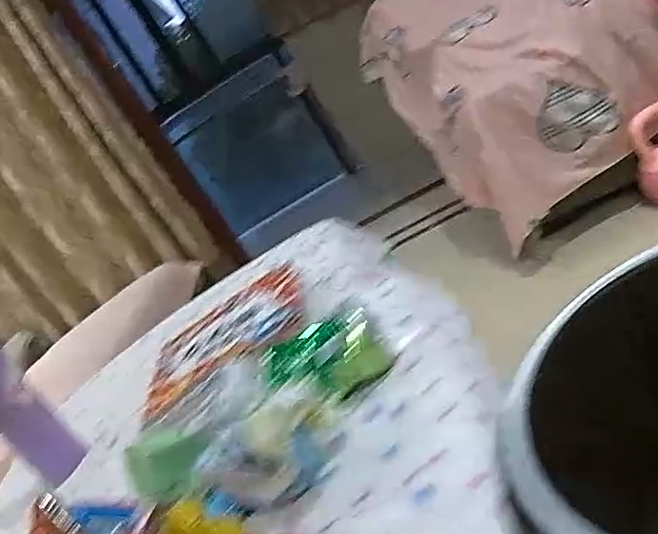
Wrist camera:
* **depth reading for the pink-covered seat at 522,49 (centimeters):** 140
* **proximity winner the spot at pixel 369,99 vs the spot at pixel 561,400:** spot at pixel 561,400
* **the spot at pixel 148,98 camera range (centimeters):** 373
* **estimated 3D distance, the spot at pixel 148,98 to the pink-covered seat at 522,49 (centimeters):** 293
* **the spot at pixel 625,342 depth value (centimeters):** 26
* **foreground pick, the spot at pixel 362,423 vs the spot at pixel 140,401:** spot at pixel 362,423
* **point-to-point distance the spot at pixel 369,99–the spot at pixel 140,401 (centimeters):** 327
